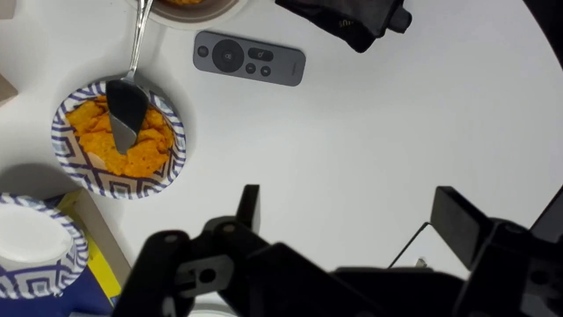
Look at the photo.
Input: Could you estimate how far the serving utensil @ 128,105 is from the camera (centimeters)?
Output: 36.8
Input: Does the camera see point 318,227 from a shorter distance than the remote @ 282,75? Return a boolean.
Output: False
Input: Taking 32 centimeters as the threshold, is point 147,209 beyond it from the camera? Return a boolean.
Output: True
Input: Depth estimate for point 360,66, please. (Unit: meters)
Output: 0.443
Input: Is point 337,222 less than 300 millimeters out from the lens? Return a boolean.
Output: False
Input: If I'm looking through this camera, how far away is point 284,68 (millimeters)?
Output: 420
